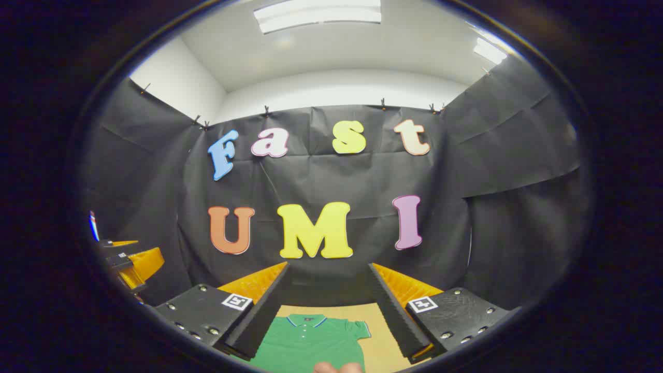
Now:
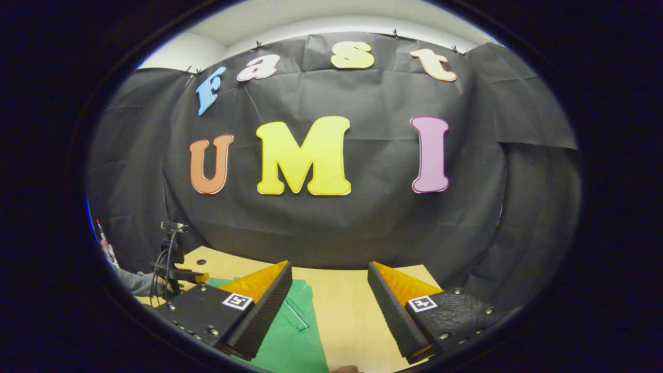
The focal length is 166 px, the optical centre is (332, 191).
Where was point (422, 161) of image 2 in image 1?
[401, 228]
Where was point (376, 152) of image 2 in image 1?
[369, 226]
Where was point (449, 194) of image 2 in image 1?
[424, 244]
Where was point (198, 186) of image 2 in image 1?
[220, 246]
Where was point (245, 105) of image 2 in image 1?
[263, 183]
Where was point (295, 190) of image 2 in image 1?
[311, 255]
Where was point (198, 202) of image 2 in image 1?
[218, 257]
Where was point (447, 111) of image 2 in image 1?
[420, 186]
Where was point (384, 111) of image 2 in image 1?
[373, 193]
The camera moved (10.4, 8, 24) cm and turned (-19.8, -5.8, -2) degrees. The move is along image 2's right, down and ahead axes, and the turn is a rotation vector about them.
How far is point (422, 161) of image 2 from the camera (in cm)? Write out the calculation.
Match in image 1: (401, 228)
Lens distortion: too large to triangulate
Depth ≈ 49.9 cm
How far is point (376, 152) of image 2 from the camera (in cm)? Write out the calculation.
Match in image 1: (369, 226)
Lens distortion: too large to triangulate
Depth ≈ 52.8 cm
